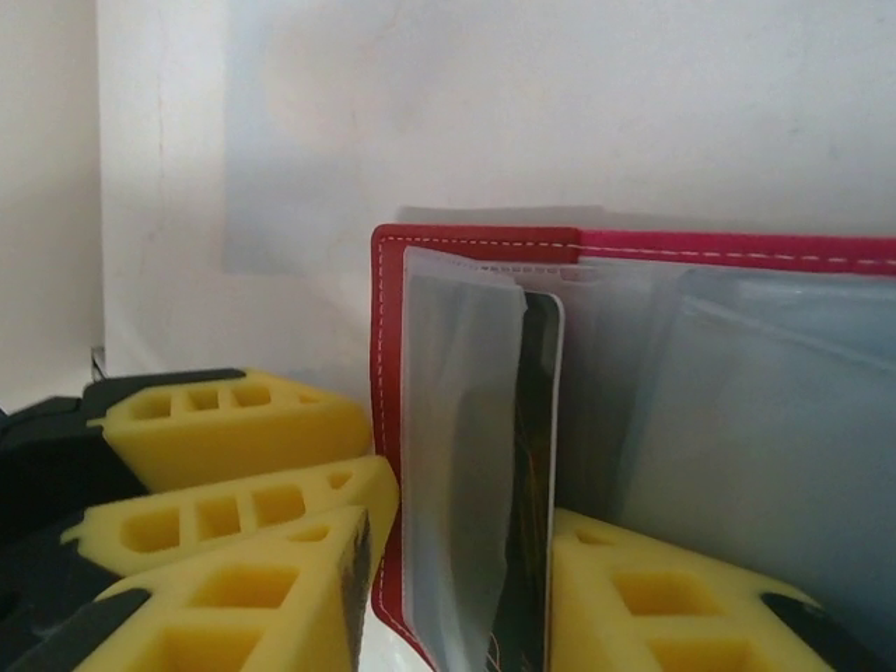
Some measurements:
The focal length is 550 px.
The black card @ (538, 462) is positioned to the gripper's right.
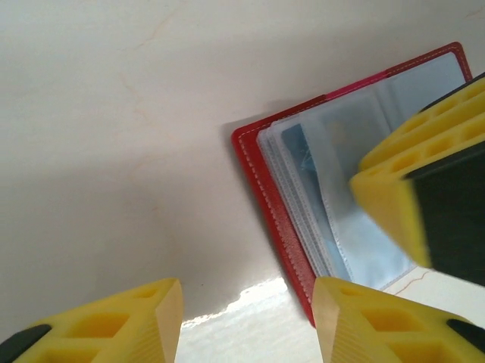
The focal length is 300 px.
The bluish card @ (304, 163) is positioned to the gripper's right.
